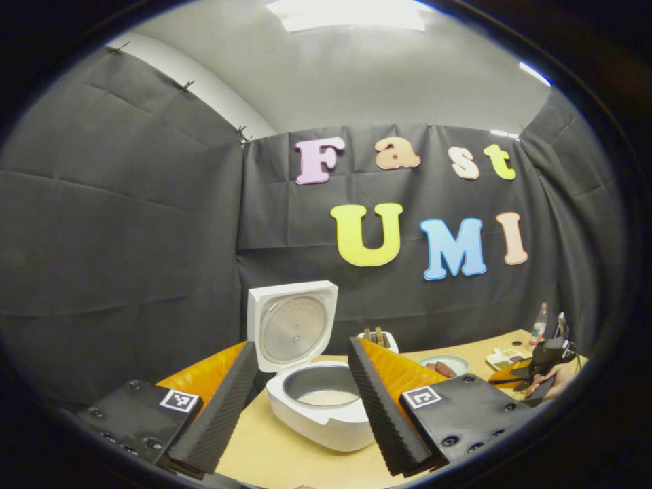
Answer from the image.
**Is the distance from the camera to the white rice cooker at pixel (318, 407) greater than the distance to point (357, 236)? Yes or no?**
No

